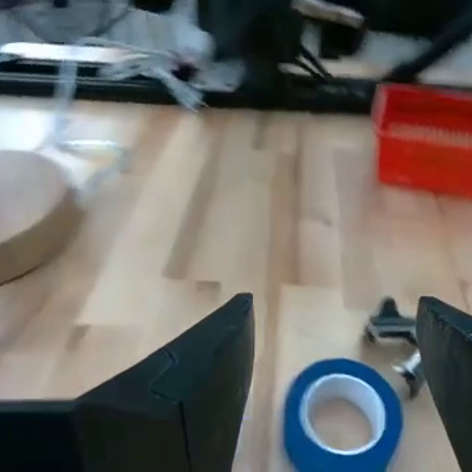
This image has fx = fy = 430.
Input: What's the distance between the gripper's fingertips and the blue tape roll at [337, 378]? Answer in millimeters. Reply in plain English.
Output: The fingertips are 138 millimeters from the blue tape roll at [337, 378].
